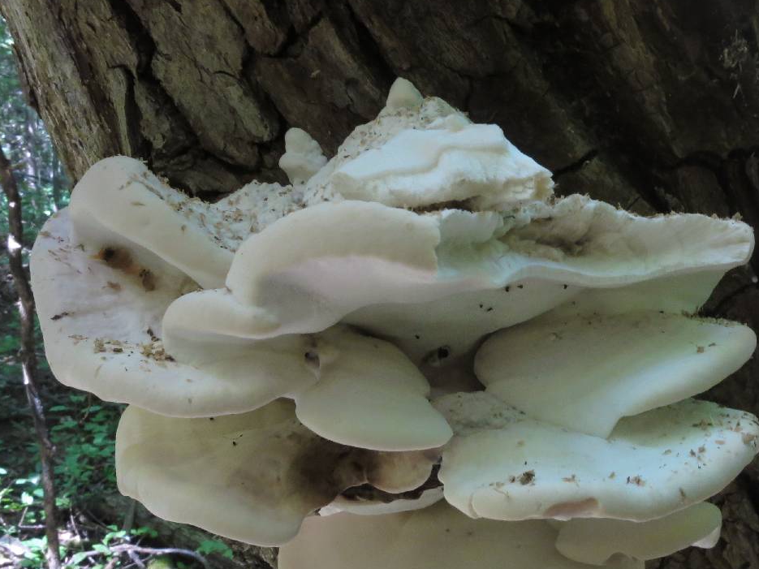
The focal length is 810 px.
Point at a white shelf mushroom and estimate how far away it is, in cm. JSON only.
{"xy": [364, 358], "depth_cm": 35.9}
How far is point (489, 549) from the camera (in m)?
0.428
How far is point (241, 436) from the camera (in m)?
0.384
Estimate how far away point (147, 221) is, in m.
0.335
